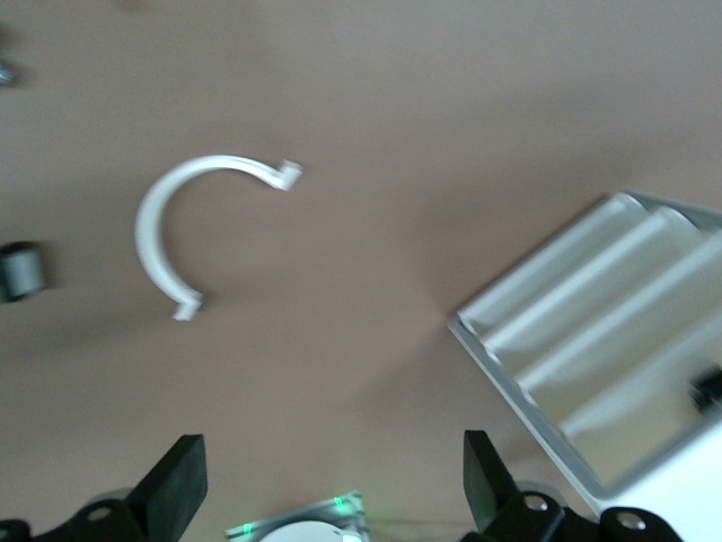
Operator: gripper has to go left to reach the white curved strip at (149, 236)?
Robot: yep
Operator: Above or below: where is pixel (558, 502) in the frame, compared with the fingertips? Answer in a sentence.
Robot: In the frame, pixel (558, 502) is below the fingertips.
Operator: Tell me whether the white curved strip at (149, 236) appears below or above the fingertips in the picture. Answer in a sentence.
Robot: In the picture, the white curved strip at (149, 236) is above the fingertips.
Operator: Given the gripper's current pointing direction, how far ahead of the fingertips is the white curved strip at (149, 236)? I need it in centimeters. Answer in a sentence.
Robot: The approach depth from the fingertips to the white curved strip at (149, 236) is about 26.4 cm.
